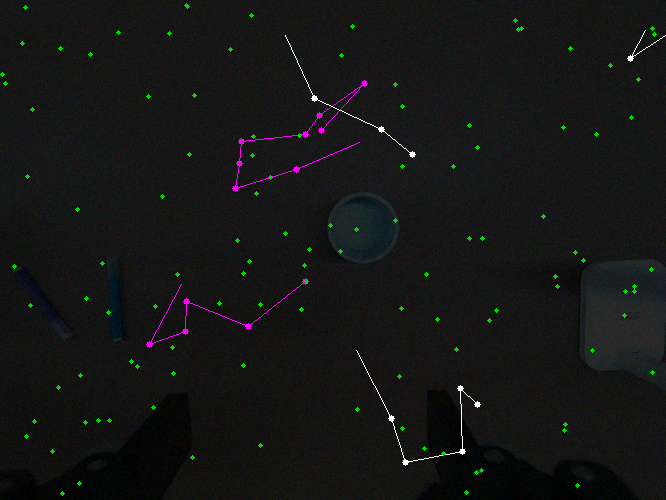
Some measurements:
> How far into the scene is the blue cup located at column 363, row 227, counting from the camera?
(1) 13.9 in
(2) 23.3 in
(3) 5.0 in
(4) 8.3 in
2
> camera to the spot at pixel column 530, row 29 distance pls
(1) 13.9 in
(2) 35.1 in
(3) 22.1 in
3
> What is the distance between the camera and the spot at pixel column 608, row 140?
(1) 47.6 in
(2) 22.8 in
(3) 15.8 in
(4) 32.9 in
2
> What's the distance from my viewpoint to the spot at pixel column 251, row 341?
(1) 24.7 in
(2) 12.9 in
1
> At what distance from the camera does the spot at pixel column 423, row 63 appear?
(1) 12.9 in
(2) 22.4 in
2
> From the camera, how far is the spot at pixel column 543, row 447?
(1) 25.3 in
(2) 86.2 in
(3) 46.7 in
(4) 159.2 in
1
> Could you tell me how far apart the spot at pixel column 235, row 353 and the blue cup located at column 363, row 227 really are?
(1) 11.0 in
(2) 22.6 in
1
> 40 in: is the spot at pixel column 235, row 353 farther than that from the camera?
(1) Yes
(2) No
2
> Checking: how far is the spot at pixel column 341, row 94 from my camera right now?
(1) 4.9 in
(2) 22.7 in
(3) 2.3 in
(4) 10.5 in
2
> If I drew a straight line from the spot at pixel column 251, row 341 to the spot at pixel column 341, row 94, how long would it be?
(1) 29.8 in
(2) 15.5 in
2
